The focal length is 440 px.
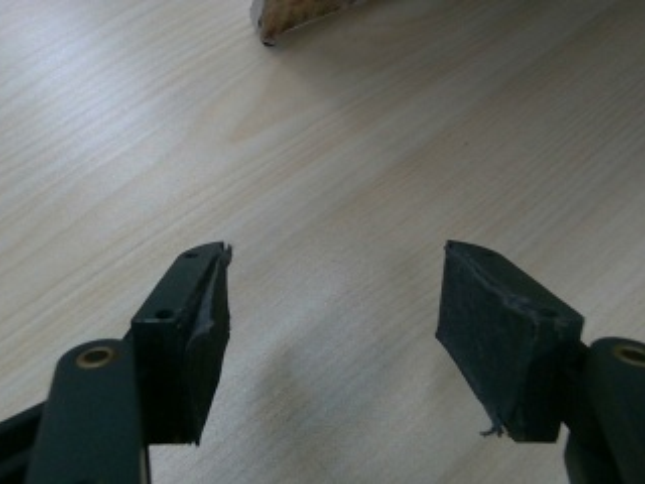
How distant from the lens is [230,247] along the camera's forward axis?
0.476ft

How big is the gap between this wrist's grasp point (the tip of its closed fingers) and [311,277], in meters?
0.027

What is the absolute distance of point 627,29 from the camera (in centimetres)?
17.6

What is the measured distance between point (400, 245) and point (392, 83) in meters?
0.075

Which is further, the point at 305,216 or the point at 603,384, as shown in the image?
the point at 305,216

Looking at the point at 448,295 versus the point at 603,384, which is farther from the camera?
the point at 448,295

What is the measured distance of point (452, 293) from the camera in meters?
0.097

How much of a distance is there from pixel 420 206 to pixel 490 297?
0.233ft

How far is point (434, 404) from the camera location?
4.63 inches

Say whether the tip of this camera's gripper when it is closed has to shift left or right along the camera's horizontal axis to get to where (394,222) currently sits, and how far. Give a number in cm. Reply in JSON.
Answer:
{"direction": "right", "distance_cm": 2.0}

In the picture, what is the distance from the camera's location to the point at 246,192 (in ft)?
0.523

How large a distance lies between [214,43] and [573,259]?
0.178m

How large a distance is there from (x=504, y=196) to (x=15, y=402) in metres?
0.168

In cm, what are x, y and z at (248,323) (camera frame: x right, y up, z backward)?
(-2.3, -2.5, -13.4)

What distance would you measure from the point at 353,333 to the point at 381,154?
0.069 metres

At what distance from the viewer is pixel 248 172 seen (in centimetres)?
16.4

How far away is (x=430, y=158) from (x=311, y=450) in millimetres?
104

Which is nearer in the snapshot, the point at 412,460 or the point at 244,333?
the point at 412,460

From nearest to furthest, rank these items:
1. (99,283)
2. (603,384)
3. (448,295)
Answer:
(603,384), (448,295), (99,283)

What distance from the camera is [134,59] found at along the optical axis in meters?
0.209

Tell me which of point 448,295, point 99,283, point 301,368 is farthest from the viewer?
point 99,283

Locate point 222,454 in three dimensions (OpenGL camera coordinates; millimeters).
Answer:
(-27, -57, -116)

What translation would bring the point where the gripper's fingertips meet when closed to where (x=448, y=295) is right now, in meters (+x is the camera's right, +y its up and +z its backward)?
(0.024, -0.004, 0.015)

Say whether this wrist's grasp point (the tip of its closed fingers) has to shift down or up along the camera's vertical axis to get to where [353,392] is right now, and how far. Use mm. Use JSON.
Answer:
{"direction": "down", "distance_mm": 34}

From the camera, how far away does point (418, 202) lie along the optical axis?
0.491ft

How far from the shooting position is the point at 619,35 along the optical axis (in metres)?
0.175

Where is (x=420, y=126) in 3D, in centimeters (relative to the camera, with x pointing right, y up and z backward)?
(3.6, 4.4, -16.6)
